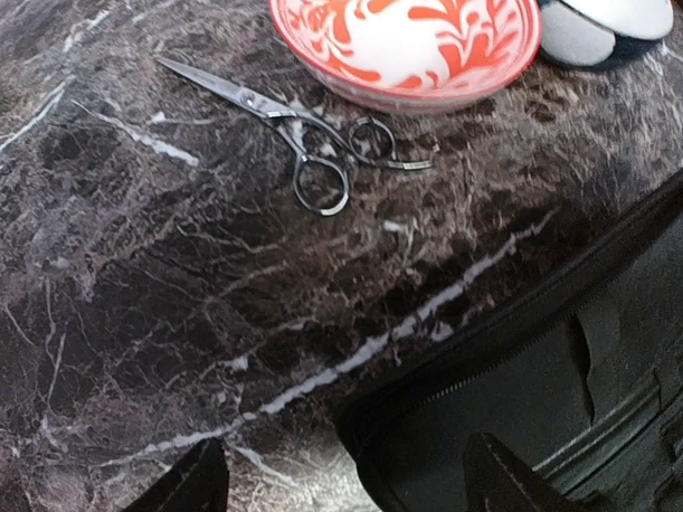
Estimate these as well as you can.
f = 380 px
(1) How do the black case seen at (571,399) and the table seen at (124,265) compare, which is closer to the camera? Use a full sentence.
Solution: In this photo, of the black case seen at (571,399) and the table seen at (124,265), the one closer to the camera is the black case.
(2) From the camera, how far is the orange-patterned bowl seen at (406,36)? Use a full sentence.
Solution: The orange-patterned bowl seen at (406,36) has a depth from the camera of 175 millimetres.
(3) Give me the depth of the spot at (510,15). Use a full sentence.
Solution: The spot at (510,15) has a depth from the camera of 140 millimetres.
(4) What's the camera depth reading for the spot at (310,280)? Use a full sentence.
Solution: The distance between the camera and the spot at (310,280) comes out to 173 millimetres.
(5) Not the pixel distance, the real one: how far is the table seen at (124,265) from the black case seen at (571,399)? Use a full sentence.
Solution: The estimated distance from the black case seen at (571,399) to the table seen at (124,265) is 226 millimetres.
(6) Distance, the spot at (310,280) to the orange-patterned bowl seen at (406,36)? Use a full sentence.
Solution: The Euclidean distance from the spot at (310,280) to the orange-patterned bowl seen at (406,36) measures 134 millimetres.
